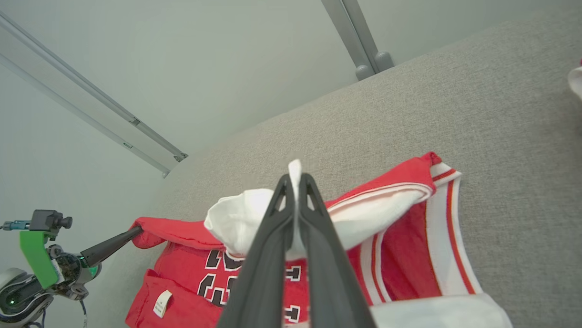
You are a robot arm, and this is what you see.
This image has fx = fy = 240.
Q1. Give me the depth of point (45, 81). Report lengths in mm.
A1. 845 mm

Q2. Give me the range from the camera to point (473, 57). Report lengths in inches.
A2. 10.0 in

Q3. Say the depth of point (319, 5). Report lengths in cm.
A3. 56.8 cm

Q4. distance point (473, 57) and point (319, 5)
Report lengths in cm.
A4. 43.4 cm

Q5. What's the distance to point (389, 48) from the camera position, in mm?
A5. 612 mm

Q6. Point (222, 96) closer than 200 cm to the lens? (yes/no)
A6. Yes

